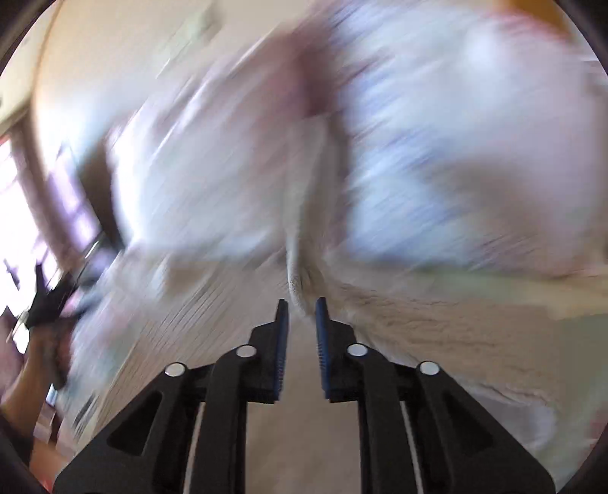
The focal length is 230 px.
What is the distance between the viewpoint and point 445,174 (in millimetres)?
207

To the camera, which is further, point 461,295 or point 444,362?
point 461,295

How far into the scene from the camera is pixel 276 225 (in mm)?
340

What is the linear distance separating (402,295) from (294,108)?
0.269 meters

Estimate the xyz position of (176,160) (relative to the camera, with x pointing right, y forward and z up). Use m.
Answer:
(-0.194, 0.301, 0.132)

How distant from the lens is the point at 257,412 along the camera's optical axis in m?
0.176

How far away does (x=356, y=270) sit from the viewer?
0.301m

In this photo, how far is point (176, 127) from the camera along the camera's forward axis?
0.275 m

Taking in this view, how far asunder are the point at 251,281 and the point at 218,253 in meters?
0.116

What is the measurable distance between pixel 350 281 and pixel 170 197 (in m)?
0.319

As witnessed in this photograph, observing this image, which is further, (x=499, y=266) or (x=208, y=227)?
(x=208, y=227)

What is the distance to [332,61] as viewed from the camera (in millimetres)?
231

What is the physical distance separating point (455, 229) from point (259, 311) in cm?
26.2

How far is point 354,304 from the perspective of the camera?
0.818 ft

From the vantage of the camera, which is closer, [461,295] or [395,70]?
[395,70]

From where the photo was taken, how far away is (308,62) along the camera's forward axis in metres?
0.244

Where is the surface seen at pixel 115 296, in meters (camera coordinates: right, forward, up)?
(-0.409, 0.377, -0.107)
